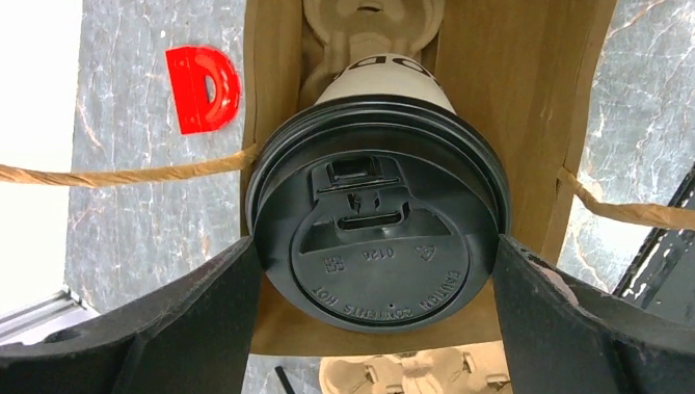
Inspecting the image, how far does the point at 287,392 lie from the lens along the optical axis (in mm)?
560

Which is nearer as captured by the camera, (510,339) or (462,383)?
(510,339)

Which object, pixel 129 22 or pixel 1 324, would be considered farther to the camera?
pixel 1 324

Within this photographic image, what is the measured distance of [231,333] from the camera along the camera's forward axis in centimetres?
11.4

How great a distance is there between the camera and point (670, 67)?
306mm

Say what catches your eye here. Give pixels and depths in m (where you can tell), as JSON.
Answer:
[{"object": "paper bag", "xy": [528, 61]}, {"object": "takeout coffee", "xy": [377, 212], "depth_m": 0.134}]

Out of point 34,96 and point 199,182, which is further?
point 34,96

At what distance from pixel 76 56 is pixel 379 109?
657 millimetres

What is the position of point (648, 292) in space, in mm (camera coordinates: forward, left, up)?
(347, -246, -78)

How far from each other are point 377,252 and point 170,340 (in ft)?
0.239

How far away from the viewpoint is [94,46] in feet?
2.013

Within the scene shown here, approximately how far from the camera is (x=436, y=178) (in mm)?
125

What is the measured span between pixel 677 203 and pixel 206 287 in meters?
0.362

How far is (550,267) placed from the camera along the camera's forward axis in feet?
0.356

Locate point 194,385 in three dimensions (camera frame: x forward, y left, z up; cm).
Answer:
(9.3, 3.0, -3.8)

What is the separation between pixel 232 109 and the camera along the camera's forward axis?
51.4 cm

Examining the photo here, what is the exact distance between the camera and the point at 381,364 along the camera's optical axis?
45.6 centimetres

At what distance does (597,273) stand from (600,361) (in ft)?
1.126
